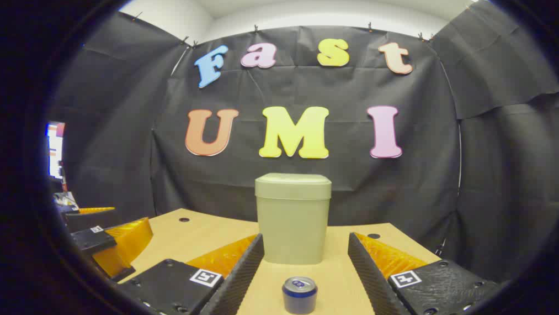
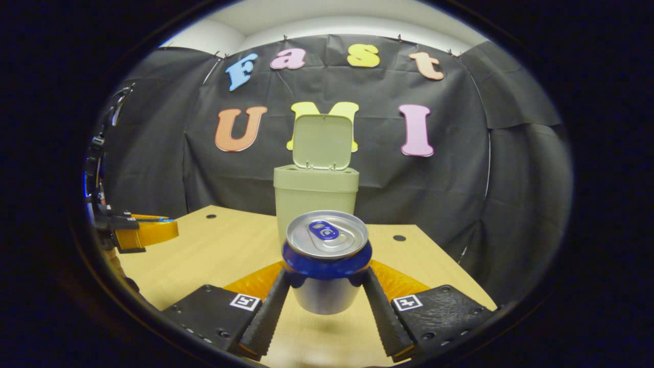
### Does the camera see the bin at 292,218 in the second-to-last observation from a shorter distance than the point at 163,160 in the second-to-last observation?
Yep

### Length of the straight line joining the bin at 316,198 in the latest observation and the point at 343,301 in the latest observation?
267mm

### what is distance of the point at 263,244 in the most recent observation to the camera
490mm

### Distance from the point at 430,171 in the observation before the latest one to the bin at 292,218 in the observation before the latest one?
755mm

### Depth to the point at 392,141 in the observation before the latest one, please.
706mm

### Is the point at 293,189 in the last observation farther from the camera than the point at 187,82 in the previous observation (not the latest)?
Nope

